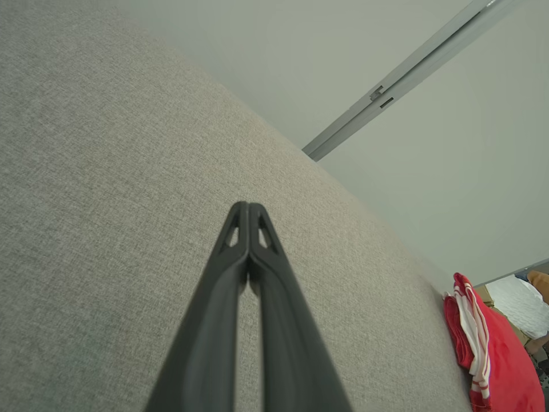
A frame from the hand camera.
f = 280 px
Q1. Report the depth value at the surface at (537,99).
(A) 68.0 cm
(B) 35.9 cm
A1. (A) 68.0 cm

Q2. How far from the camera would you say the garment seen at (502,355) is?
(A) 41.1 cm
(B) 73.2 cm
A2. (A) 41.1 cm

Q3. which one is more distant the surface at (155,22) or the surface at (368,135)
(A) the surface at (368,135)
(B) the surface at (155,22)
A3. (A) the surface at (368,135)

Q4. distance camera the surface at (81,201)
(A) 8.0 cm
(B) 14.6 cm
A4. (B) 14.6 cm

